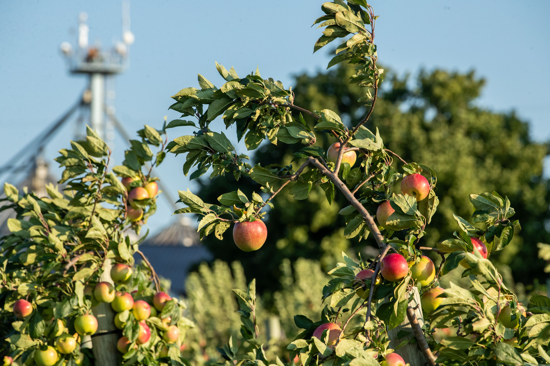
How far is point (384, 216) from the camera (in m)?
8.140
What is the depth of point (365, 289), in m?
8.113
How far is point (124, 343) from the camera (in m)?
8.584
